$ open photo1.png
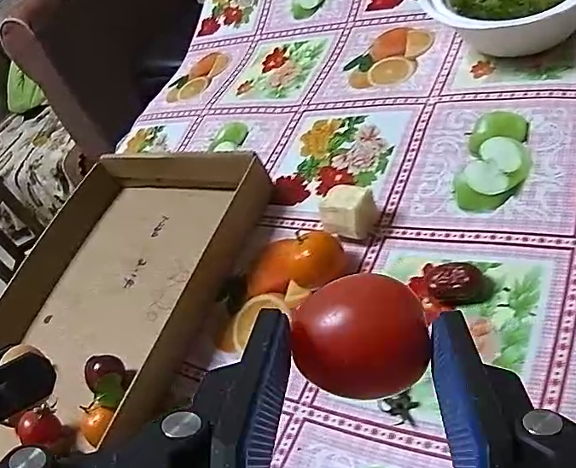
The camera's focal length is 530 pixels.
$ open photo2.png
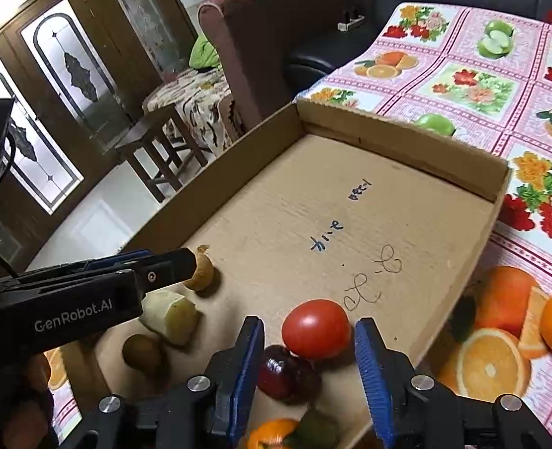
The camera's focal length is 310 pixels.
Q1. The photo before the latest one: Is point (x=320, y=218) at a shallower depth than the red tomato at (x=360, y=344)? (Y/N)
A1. N

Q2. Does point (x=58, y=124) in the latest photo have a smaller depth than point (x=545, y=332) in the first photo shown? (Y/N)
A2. N

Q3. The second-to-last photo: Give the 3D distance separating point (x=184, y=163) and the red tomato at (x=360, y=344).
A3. 33.9 centimeters

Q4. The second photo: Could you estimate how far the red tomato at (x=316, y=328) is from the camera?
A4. 14.1 centimeters

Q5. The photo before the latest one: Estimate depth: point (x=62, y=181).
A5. 180.0 centimeters

